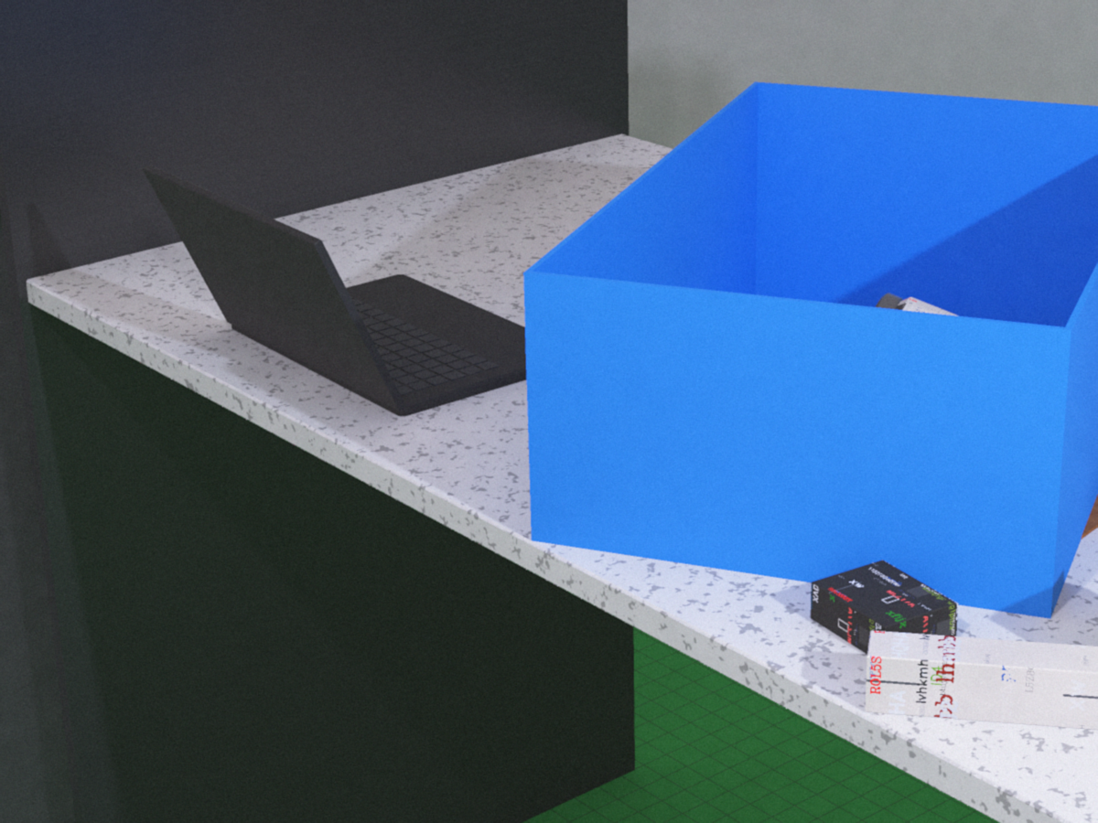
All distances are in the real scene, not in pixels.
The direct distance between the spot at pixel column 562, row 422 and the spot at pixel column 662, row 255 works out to 0.31 m.
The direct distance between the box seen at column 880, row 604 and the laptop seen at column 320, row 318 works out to 0.63 m.
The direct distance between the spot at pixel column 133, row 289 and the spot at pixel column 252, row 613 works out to 0.52 m.
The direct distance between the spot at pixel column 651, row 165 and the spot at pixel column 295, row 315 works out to 0.79 m.
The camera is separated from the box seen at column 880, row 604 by 1.54 m.
